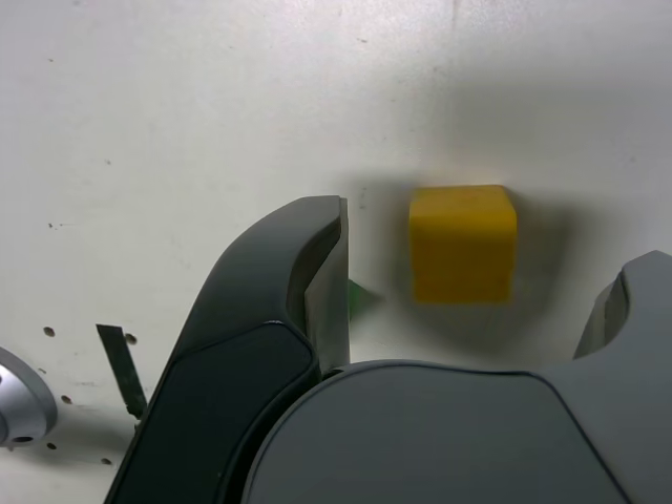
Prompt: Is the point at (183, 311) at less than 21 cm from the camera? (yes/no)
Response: No

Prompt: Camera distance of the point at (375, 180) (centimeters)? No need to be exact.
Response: 20 cm

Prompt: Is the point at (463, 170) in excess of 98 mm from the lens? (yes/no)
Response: Yes

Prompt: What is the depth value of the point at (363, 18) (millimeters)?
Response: 166 mm

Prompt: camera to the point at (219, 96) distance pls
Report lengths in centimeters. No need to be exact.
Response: 19 cm

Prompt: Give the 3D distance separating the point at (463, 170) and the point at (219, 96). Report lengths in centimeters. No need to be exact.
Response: 12 cm

